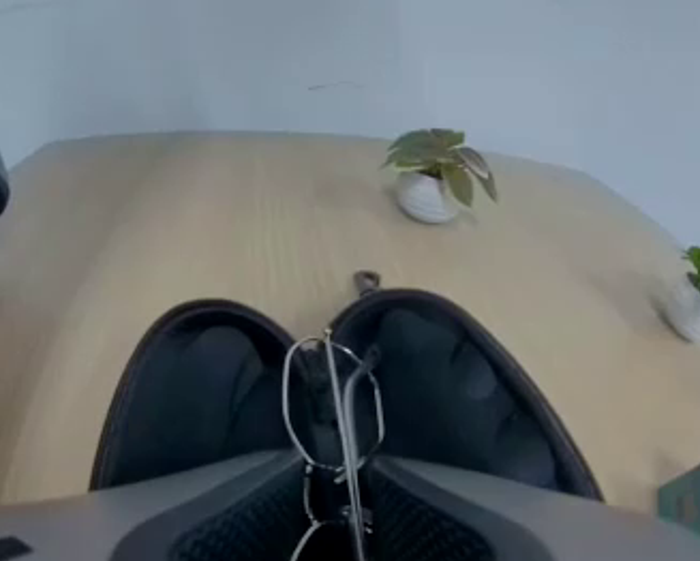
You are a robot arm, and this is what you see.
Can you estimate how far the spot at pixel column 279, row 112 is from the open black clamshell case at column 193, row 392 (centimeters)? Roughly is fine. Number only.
49
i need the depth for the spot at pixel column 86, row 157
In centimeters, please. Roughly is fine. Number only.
32
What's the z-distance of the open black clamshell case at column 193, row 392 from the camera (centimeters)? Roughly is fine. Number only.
11
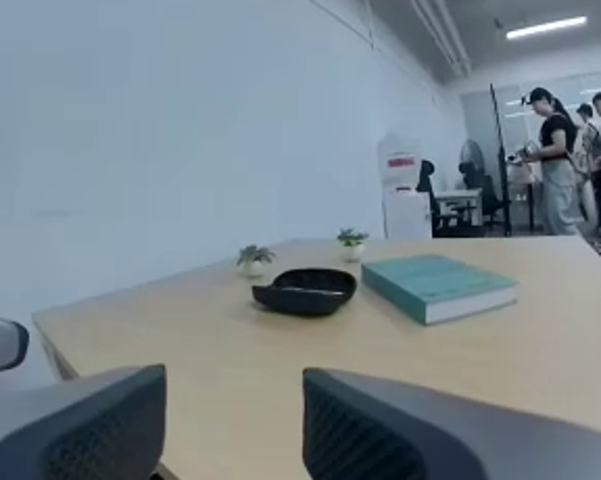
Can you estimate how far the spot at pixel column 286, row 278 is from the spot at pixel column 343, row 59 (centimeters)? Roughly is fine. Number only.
200
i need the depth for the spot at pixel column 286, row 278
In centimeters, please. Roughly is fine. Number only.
64
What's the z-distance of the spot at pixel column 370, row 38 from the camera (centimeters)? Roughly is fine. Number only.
259
